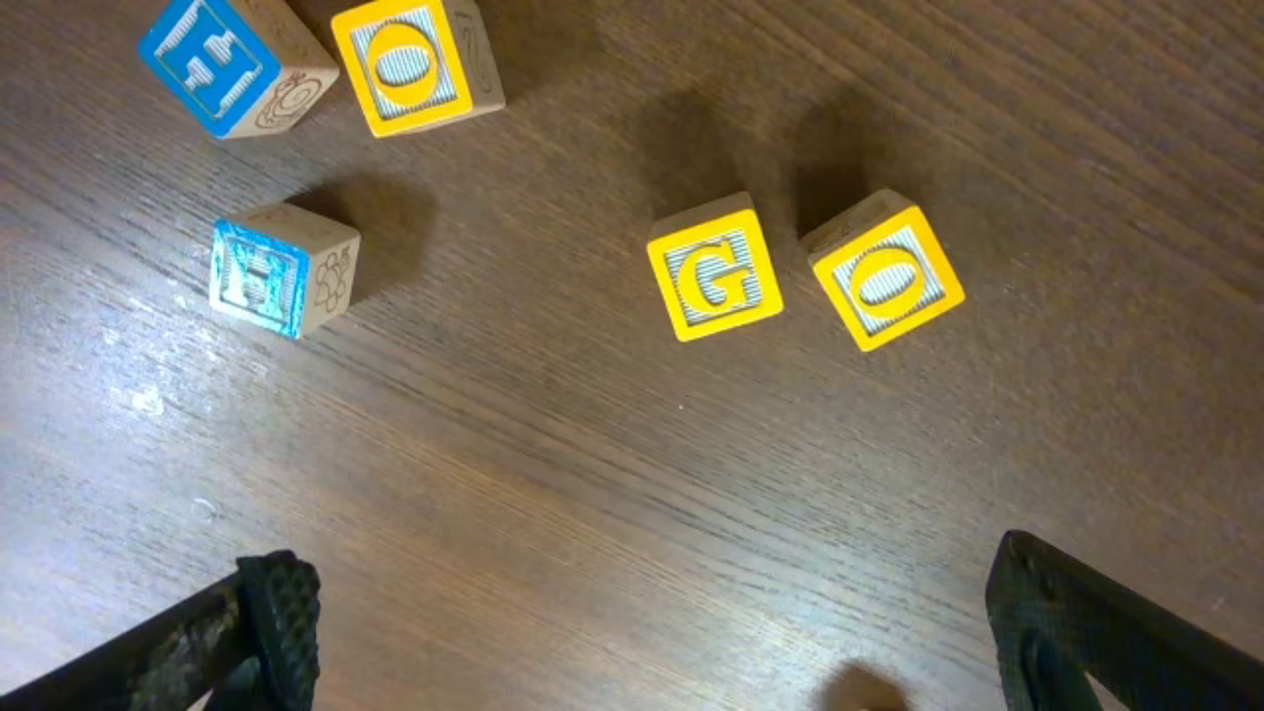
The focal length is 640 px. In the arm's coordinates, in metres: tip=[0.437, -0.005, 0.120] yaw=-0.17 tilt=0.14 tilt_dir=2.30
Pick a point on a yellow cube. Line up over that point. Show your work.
Yellow cube: pixel (875, 253)
Going straight down, the gripper lands at: (674, 322)
Error right in the picture ≈ 0.052 m
Error up in the picture ≈ 0.031 m
Picture right, in the arm's axes = (cos(yaw), sin(yaw)) = (cos(-0.17), sin(-0.17)) = (0.986, -0.169)
Picture up, in the arm's axes = (-sin(yaw), cos(yaw)) = (0.169, 0.986)
Move = error right × picture right + error up × picture up = 0.052 × (0.986, -0.169) + 0.031 × (0.169, 0.986) = (0.057, 0.022) m
Goal = tip + move = (0.437, -0.005) + (0.057, 0.022) = (0.494, 0.017) m
Distance to move = √(0.057² + 0.022²) = 0.061 m
Lined up before moving (within 0.02 m)? 0.061 ≥ 0.02, so no
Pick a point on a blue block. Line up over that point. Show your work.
Blue block: pixel (204, 52)
Going straight down, the gripper lands at: (674, 322)
Error right in the picture ≈ -0.125 m
Error up in the picture ≈ 0.079 m
Picture right, in the arm's axes = (cos(yaw), sin(yaw)) = (cos(-0.17), sin(-0.17)) = (0.986, -0.169)
Picture up, in the arm's axes = (-sin(yaw), cos(yaw)) = (0.169, 0.986)
Move = error right × picture right + error up × picture up = -0.125 × (0.986, -0.169) + 0.079 × (0.169, 0.986) = (-0.110, 0.099) m
Goal = tip + move = (0.437, -0.005) + (-0.110, 0.099) = (0.327, 0.094) m
Distance to move = √((-0.110)² + 0.099²) = 0.148 m
Lined up before moving (within 0.02 m)? 0.148 ≥ 0.02, so no
